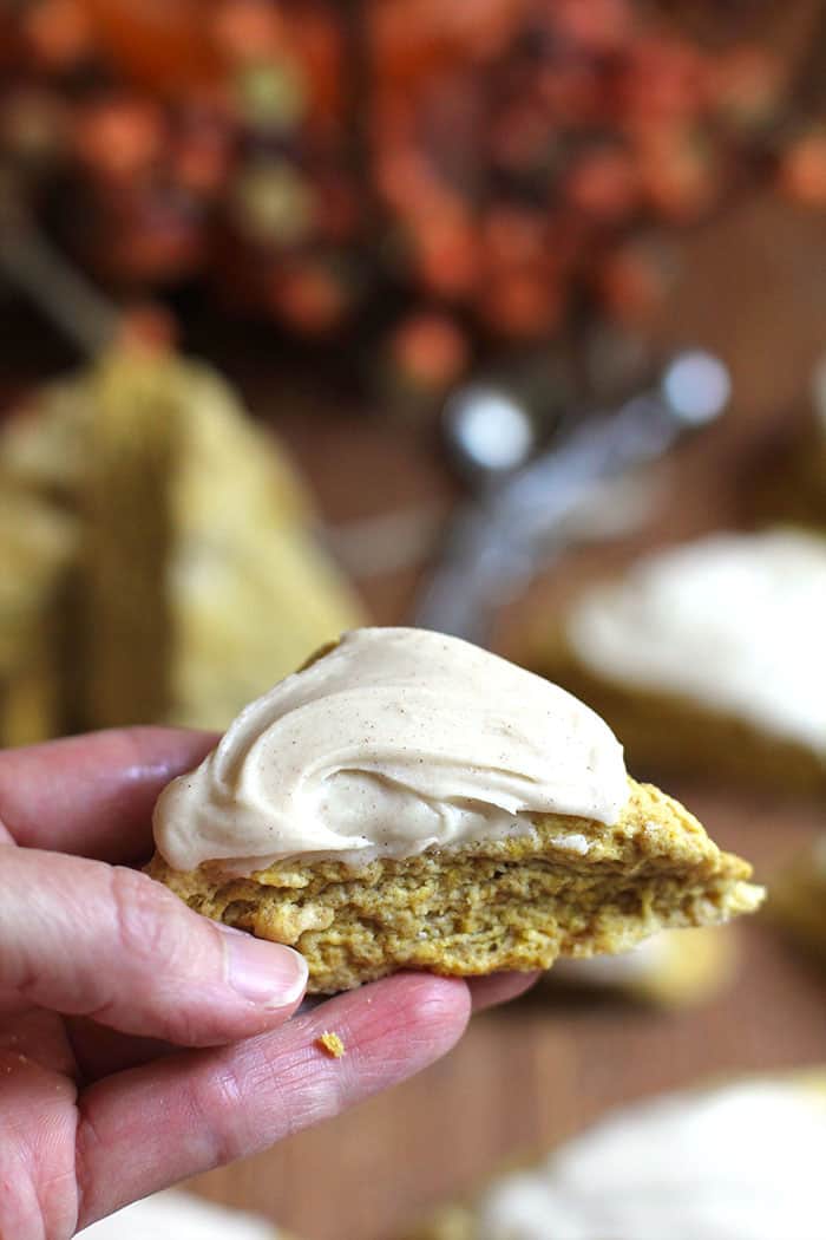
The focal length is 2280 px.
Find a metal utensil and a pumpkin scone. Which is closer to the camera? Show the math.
Metal utensil: pixel (555, 491), depth ≈ 59.2 cm
Pumpkin scone: pixel (431, 822), depth ≈ 31.4 cm
Comparison: 31.4 < 59.2
Answer: pumpkin scone
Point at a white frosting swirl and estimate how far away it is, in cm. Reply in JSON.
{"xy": [393, 759], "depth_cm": 31.3}
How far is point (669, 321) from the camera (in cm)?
66.0
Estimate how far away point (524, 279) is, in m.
0.631
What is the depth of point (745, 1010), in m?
0.477
